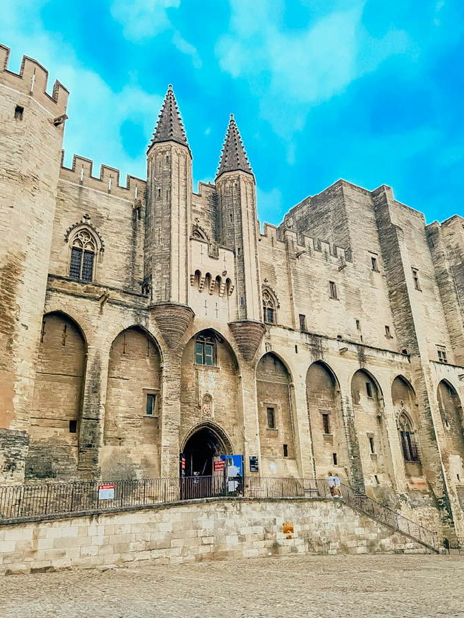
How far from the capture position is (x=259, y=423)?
24625 millimetres

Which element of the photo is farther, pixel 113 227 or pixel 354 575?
pixel 113 227

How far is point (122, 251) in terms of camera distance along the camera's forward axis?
24545mm

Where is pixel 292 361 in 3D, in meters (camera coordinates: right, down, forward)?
(3.17, 2.78, 26.48)

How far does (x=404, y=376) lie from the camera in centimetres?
3158

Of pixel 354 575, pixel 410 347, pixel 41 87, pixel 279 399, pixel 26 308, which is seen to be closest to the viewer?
pixel 354 575

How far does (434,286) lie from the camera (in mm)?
39199

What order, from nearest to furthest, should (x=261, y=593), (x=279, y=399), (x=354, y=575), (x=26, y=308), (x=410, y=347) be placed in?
1. (x=261, y=593)
2. (x=354, y=575)
3. (x=26, y=308)
4. (x=279, y=399)
5. (x=410, y=347)

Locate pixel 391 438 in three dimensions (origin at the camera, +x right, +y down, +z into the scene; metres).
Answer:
(9.05, 7.38, 28.86)

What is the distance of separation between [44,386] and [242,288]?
10.7m

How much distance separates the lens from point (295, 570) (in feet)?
48.1

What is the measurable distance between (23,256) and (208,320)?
8.86 m

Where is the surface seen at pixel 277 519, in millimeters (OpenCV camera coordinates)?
(1626, 7547, 18086)

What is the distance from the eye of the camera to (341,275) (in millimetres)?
33857

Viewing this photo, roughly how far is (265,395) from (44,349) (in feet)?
36.6

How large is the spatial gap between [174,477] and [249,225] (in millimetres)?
13806

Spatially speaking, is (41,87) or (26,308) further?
(41,87)

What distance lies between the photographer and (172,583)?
38.7ft

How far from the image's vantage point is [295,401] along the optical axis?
25.7 m

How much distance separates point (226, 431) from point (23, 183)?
44.5 ft

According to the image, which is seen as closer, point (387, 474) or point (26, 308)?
point (26, 308)

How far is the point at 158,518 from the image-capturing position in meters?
15.0

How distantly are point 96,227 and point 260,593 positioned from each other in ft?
59.4
